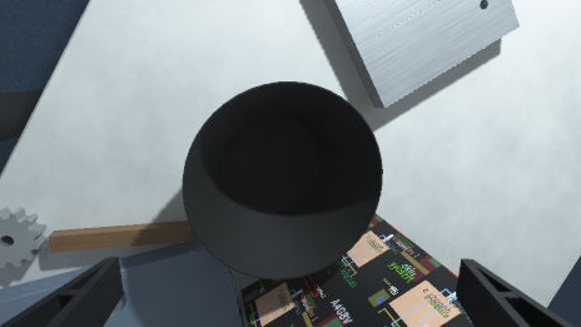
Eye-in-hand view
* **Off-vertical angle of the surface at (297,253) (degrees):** 20
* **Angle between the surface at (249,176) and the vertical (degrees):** 90
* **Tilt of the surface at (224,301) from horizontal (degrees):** 0
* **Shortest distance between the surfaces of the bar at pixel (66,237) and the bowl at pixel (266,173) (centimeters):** 3.6
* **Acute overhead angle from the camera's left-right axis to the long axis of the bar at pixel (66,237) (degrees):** 0
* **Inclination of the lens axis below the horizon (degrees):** 72
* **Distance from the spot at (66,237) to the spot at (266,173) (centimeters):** 17.7
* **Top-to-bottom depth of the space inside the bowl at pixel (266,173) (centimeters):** 7.5
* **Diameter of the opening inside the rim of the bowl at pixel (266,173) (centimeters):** 15.1
